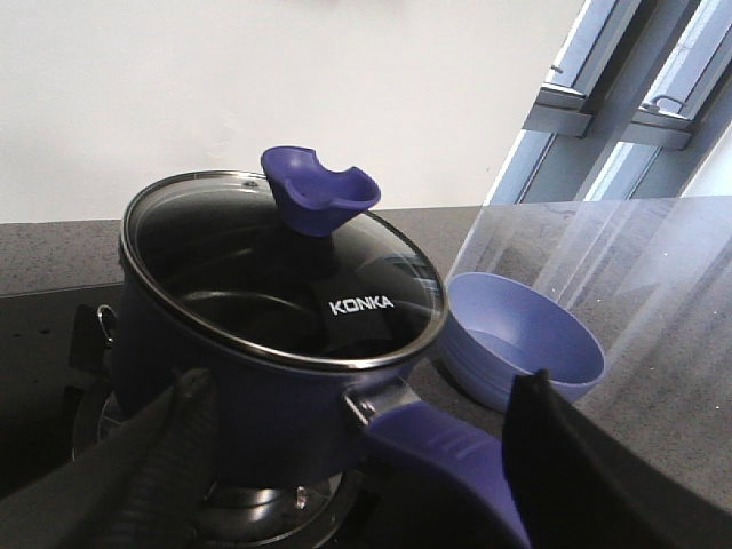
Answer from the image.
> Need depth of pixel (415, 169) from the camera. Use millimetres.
757 mm
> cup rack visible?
no
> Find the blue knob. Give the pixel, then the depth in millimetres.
(318, 189), 276 mm
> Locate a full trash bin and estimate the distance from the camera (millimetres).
no full trash bin in view
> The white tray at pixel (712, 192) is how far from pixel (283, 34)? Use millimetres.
not in view
